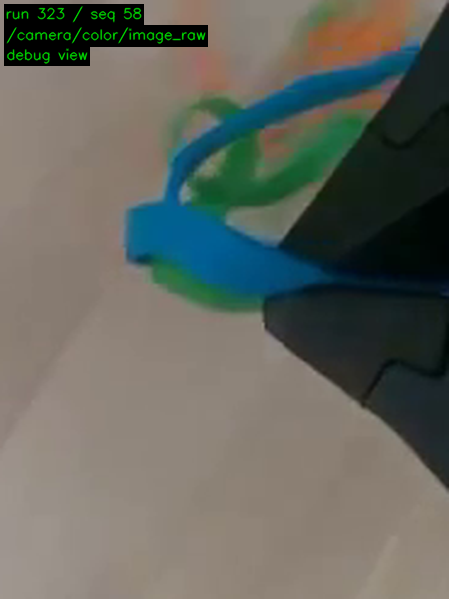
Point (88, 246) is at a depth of 18cm.
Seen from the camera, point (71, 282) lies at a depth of 18cm.
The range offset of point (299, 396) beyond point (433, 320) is 13cm.
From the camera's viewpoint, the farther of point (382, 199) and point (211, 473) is point (211, 473).
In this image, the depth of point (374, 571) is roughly 19cm.
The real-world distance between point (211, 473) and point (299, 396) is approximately 3cm.
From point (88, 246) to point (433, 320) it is 13cm.
